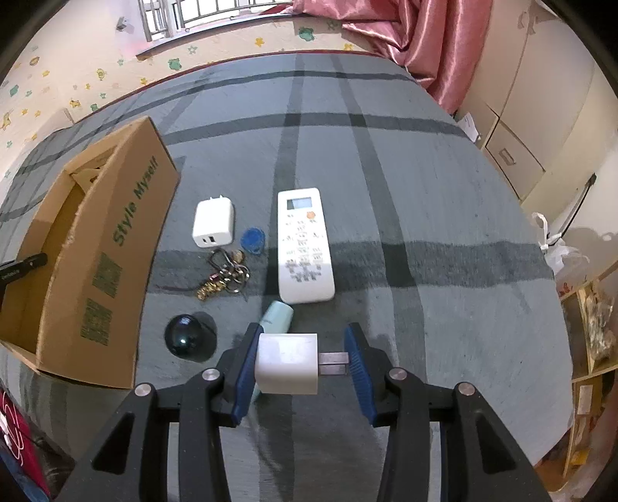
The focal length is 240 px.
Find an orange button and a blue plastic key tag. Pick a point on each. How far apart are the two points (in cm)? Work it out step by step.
Orange button: at (311, 216), depth: about 24.0 cm
Blue plastic key tag: at (253, 239), depth: about 24.4 cm
Difference in the image plane: about 6.4 cm
Depth difference = 24.4 - 24.0 = 0.4 cm
Total distance = sqrt(difference in the image plane^2 + depth difference^2) = sqrt(6.4^2 + 0.4^2) = 6.4 cm
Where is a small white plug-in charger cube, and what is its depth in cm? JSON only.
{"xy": [288, 363], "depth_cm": 10.1}
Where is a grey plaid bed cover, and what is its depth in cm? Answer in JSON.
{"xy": [425, 193], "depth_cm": 26.6}
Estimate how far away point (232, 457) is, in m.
0.143
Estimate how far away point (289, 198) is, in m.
0.258
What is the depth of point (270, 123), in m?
0.362
